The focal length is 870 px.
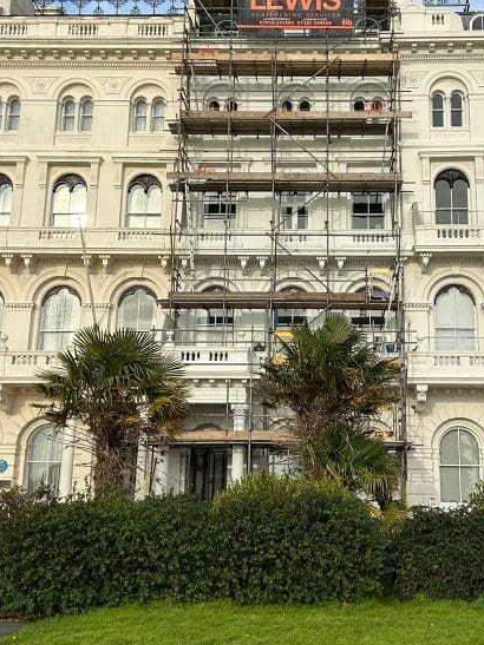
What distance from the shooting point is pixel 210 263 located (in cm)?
2924

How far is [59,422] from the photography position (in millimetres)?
20376

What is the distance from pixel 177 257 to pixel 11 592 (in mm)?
15948

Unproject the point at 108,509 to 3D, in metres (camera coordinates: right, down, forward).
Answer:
(-2.15, 3.01, 14.66)

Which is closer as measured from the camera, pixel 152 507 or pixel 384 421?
pixel 152 507

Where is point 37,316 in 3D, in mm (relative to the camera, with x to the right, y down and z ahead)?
(-6827, -244, 29847)

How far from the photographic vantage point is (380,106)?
2936cm

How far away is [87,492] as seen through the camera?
742 inches

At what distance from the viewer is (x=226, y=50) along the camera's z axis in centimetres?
3006

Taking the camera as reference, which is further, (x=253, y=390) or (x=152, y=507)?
(x=253, y=390)

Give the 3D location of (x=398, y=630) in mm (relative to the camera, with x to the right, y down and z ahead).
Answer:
(2117, 4123, 12038)

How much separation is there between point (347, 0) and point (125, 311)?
13809 millimetres

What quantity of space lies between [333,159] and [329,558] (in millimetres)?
18053

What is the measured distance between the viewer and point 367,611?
45.1 feet

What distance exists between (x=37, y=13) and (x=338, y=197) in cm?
1436

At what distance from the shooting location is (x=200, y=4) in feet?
105

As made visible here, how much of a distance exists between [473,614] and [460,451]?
1465 centimetres

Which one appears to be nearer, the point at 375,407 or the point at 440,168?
the point at 375,407

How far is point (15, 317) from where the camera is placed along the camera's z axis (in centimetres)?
2975

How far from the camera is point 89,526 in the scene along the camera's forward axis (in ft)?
47.1

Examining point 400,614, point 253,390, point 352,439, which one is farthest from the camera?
point 253,390

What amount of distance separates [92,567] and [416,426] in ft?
50.0

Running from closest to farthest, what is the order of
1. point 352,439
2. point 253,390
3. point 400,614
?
1. point 400,614
2. point 352,439
3. point 253,390
